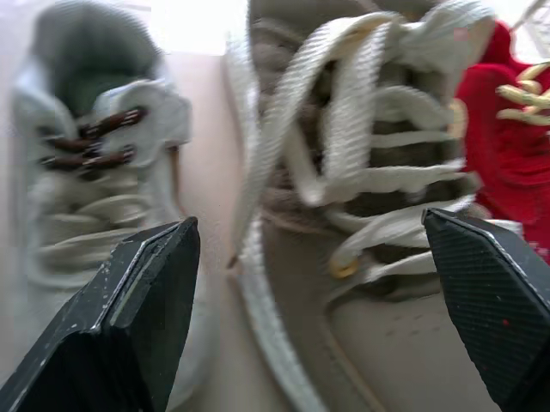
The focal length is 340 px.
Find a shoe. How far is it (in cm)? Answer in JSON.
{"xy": [101, 119], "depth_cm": 11.6}
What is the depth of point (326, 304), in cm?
14.8
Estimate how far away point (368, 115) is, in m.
0.105
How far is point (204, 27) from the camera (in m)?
0.209
